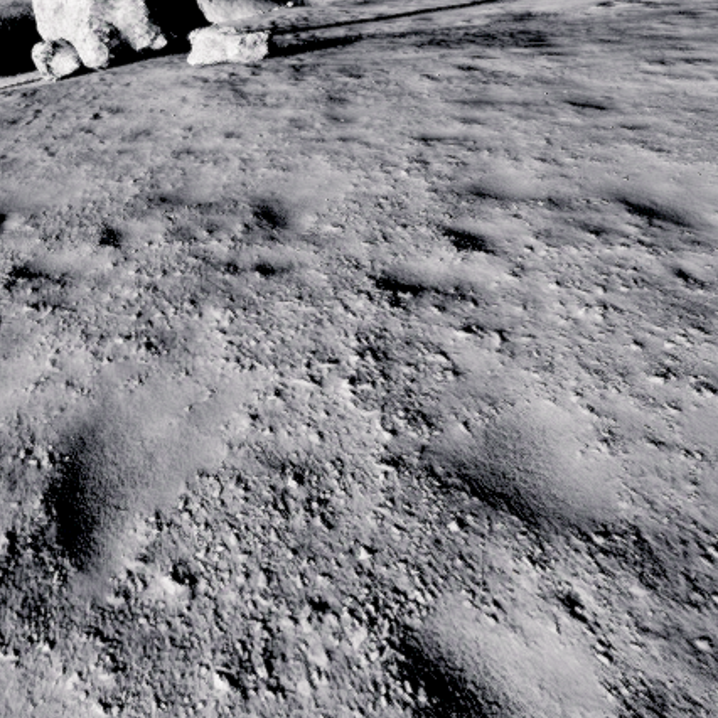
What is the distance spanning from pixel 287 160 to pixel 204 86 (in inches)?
304

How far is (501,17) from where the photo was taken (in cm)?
1886

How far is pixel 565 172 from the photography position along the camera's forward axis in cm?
661

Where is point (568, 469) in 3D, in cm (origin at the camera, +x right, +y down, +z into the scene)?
(120, 62, 335)

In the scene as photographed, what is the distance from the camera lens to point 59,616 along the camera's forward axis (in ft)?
9.13

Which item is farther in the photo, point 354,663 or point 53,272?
point 53,272

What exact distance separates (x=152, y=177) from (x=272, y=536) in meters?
6.58

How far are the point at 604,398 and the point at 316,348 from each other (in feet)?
6.73

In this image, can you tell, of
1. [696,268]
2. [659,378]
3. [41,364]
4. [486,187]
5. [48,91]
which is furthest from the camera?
[48,91]

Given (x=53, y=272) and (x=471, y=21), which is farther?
(x=471, y=21)

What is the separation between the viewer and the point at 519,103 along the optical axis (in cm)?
912

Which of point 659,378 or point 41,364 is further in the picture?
point 41,364

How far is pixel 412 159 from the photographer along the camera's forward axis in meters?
7.36

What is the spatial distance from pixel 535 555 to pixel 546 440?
0.79 metres

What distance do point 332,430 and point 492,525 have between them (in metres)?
1.13

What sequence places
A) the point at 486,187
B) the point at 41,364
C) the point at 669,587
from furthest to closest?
1. the point at 486,187
2. the point at 41,364
3. the point at 669,587

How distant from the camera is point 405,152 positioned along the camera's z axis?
7.61 meters

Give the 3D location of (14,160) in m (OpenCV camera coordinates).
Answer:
(-6.52, -3.74, 9.30)

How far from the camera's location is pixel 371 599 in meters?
2.81

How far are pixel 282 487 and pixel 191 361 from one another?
150 cm

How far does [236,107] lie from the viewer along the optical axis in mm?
11059

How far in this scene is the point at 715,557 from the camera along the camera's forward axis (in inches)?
115

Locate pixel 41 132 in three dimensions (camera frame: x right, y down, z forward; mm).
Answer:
(-7143, -5092, 11045)
